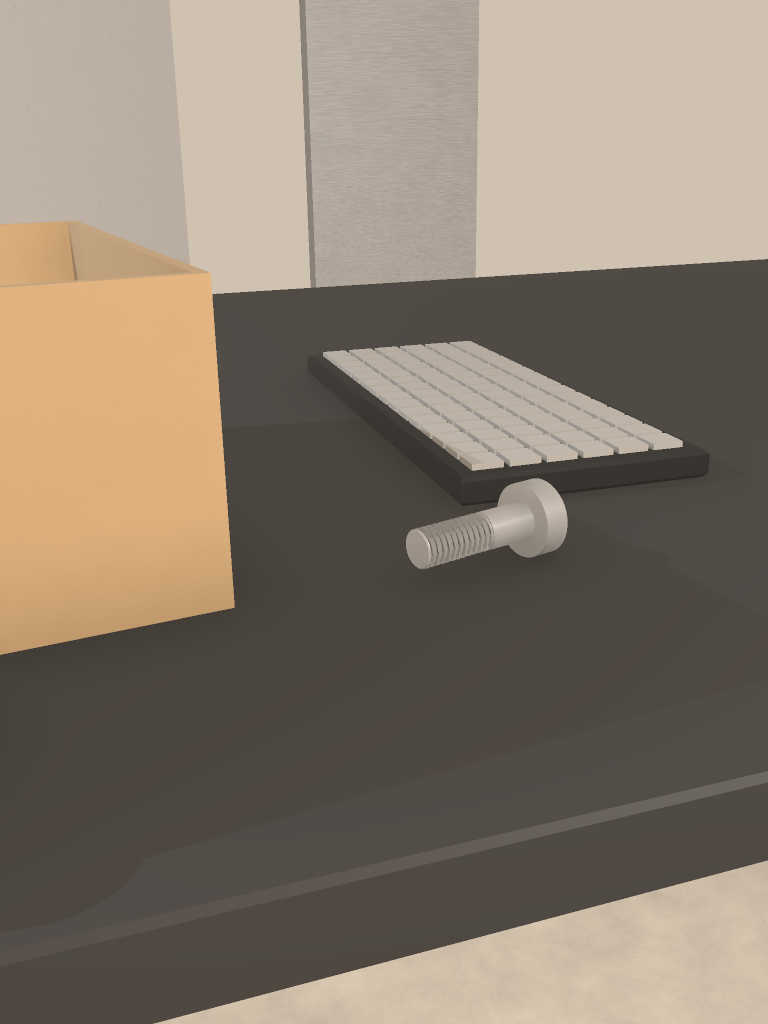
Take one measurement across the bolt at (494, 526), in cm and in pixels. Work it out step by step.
Real size: about 6.6 cm
Edge pixels: (407, 549), (565, 509)
Size in pixels = sqrt((565 - 407)^2 + (549 - 509)^2) = 163 px
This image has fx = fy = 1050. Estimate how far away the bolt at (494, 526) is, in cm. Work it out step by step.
Distance from the camera = focal length * real size / size in pixels = 1050 * 6.6 / 163 = 42.5 cm
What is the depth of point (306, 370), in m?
0.760
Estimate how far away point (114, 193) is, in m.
4.896
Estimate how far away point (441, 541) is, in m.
0.388
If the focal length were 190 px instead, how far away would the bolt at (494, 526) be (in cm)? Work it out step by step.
Distance from the camera = focal length * real size / size in pixels = 190 * 6.6 / 163 = 7.7 cm
